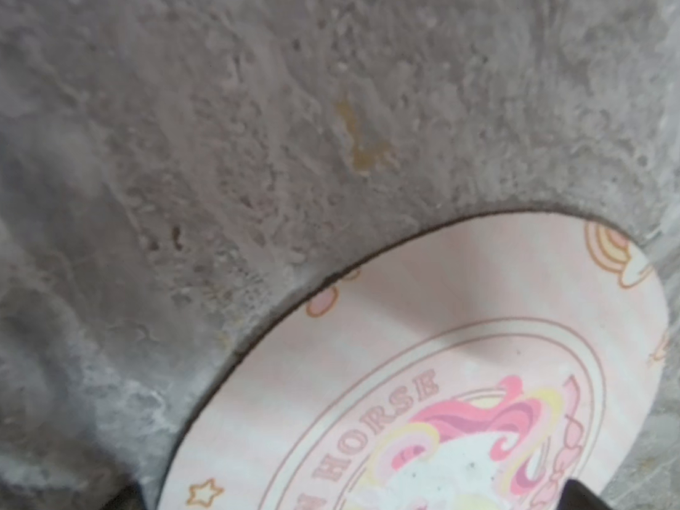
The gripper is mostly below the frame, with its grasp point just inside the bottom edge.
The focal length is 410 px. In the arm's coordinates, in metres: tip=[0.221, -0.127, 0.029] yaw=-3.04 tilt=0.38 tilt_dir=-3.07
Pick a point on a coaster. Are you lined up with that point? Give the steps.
Coaster: at (380, 453)
Where the gripper would land: (331, 446)
Offset right in the image ≈ 0.013 m
Offset up in the image ≈ -0.008 m
Image right, in the arm's axes = (cos(yaw), sin(yaw)) = (cos(-3.04), sin(-3.04)) = (-0.995, -0.101)
Image up, in the arm's axes = (-sin(yaw), cos(yaw)) = (0.101, -0.995)
Move = offset right × image right + offset up × image up = 0.013 × (-0.995, -0.101) + (-0.008) × (0.101, -0.995) = (-0.014, 0.007) m
New position = tip + move = (0.221, -0.127) + (-0.014, 0.007) = (0.207, -0.120) m
Length of the move = √((-0.014)² + 0.007²) = 0.016 m
Lined up (within 0.02 m)? 0.016 < 0.02, so yes
